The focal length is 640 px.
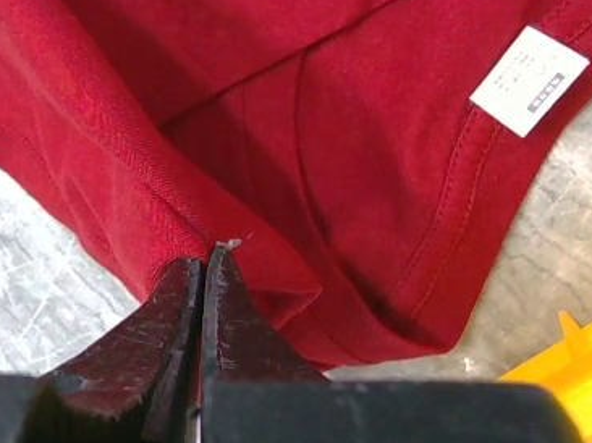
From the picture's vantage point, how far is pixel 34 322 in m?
0.266

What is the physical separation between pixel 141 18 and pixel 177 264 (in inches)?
4.46

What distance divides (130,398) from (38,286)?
216 millimetres

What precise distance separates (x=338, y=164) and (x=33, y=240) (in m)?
0.135

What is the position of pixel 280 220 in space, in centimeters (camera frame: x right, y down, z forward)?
(-0.5, 0.0, 21.5)

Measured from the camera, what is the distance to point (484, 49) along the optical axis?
0.186 m

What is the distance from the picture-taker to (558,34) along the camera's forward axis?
0.182m

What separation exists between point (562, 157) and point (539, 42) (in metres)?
0.036

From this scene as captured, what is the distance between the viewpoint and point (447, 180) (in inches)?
7.70

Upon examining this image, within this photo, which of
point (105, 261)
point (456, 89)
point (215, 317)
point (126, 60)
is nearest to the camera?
point (215, 317)

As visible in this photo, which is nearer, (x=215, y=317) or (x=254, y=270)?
(x=215, y=317)

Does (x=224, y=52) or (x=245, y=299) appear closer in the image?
(x=245, y=299)

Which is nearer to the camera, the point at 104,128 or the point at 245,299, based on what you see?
the point at 245,299

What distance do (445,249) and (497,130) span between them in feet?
0.128

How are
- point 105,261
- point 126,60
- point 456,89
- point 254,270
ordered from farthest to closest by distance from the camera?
point 105,261, point 126,60, point 456,89, point 254,270

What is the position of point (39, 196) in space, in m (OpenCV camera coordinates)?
(-0.103, -0.010, 0.245)

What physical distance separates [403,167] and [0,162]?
16.0cm

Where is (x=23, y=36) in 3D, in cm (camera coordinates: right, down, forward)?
(-8.5, -5.8, 18.8)

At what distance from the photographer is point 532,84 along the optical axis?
0.179 metres

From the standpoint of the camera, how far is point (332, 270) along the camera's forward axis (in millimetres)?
208

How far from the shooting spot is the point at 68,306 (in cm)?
25.9

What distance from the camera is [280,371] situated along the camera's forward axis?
3.22 inches

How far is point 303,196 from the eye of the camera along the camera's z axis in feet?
0.689
